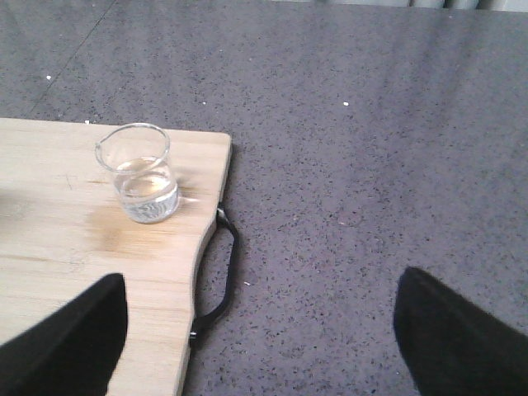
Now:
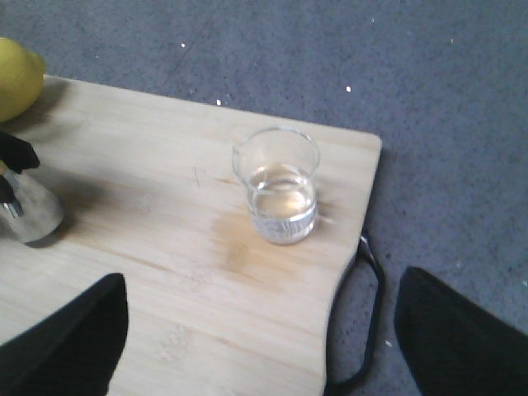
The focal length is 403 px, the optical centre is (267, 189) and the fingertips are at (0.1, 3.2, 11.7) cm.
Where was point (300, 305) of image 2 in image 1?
[170, 265]
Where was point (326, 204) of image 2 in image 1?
[187, 188]
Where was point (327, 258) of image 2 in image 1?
[190, 227]
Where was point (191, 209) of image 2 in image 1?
[65, 209]
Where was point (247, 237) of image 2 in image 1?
[120, 222]
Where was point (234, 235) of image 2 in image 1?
[108, 223]
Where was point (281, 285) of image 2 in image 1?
[152, 253]
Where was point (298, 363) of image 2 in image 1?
[170, 306]
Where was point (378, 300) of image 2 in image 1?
[234, 252]
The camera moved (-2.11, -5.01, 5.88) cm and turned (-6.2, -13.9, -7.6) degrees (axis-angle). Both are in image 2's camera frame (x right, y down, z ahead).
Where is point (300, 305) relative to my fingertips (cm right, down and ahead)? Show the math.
In image 1: (170, 265)
Lens distortion: small
Without the rotation = (170, 265) rotated by (6.2, 13.9, 7.6) degrees = (264, 212)
Parallax in y = 212 - 305 = -93 px
Pixels from centre = 212 - 189 = 23 px
Depth = (focal length × move down - pixels from centre × move ahead) / parallax = (403 × (-5.01) - 23 × 5.88) / (-93) = (-2019.03 - 135.24) / (-93) = -2154.27 / (-93) = 23.2 cm
Right of the camera = (x - centre x) × depth / focal length = (300 - 267) × 23.2 / 403 = 1.9 cm
Down from the camera = (y - centre y) × depth / focal length = (305 - 189) × 23.2 / 403 = 6.7 cm
Offset = (right, down, depth) - fingertips = (1.9, 6.7, 23.2) - (0.1, 3.2, 11.7) = (1.8, 3.5, 11.5) cm
Between the fingers? no
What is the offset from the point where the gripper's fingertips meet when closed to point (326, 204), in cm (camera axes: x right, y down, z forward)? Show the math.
In image 1: (187, 188)
Lens distortion: small
Without the rotation = (187, 188) rotated by (6.2, 13.9, 7.6) degrees = (289, 141)
Parallax in y = 141 - 204 = -63 px
Pixels from centre = 141 - 189 = -48 px
Depth = (focal length × move down - pixels from centre × move ahead) / parallax = (403 × (-5.01) - (-48) × 5.88) / (-63) = (-2019.03 - (-282.24)) / (-63) = -1736.79 / (-63) = 27.6 cm
Right of the camera = (x - centre x) × depth / focal length = (326 - 267) × 27.6 / 403 = 4.0 cm
Down from the camera = (y - centre y) × depth / focal length = (204 - 189) × 27.6 / 403 = 1.0 cm
Offset = (right, down, depth) - fingertips = (4.0, 1.0, 27.6) - (0.1, 3.2, 11.7) = (3.9, -2.2, 15.9) cm
Between the fingers? no
